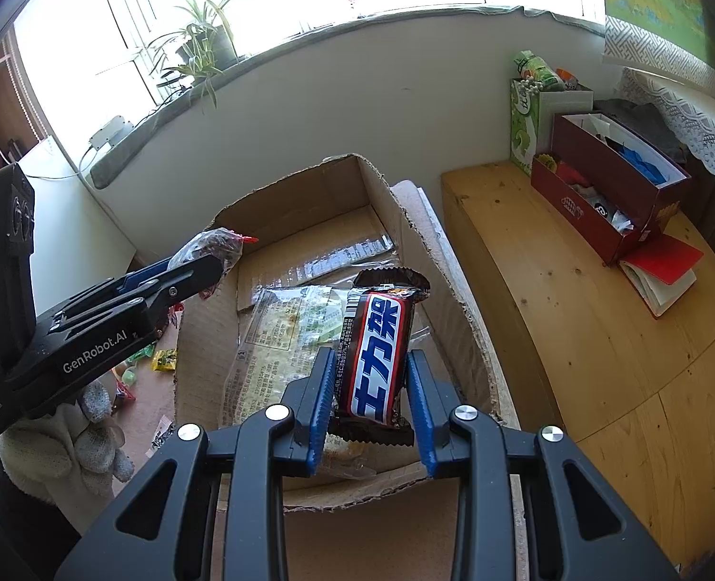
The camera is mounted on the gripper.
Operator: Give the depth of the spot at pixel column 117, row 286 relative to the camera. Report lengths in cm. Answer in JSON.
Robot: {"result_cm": 14.7}
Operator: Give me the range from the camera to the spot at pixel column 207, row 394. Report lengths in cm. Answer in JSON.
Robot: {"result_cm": 17.4}
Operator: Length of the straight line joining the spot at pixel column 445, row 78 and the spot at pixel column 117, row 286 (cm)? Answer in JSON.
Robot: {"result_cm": 68.9}
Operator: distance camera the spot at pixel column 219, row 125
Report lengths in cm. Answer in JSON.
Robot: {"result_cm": 53.2}
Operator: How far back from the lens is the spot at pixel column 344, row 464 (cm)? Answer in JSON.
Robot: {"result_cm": 13.2}
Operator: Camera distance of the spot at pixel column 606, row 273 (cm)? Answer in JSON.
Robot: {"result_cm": 40.8}
